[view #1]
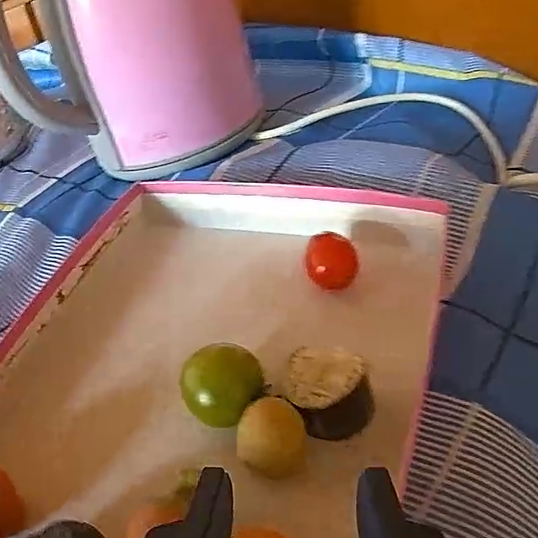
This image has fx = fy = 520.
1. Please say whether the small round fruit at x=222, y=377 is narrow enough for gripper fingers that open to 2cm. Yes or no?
No.
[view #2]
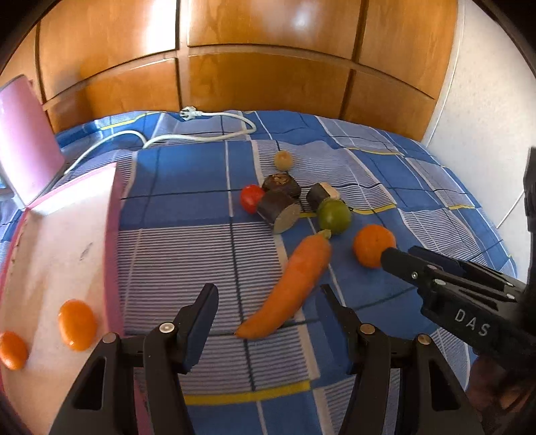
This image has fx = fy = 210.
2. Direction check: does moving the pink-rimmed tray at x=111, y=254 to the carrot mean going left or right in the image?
Right.
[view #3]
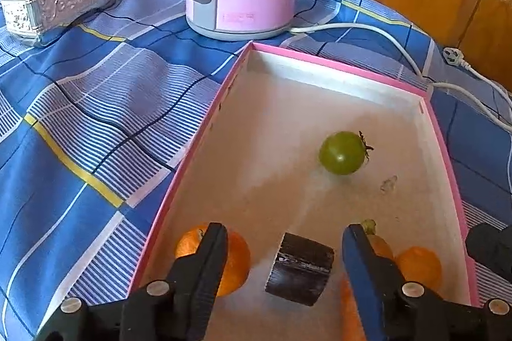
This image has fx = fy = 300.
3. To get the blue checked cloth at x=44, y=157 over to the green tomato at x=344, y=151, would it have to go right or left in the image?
Right.
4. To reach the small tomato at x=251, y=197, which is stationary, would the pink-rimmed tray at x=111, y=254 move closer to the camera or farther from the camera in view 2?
Farther.
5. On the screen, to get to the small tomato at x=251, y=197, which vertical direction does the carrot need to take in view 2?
Up.
